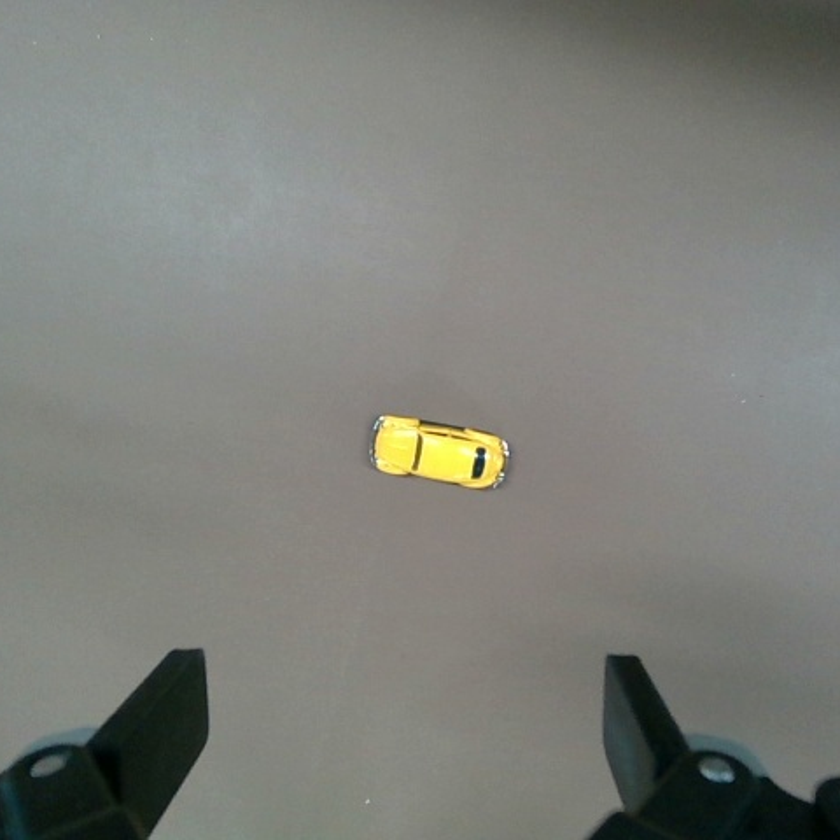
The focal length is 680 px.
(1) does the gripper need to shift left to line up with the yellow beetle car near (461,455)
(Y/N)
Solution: N
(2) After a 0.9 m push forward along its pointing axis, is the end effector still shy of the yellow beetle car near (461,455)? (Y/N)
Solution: N
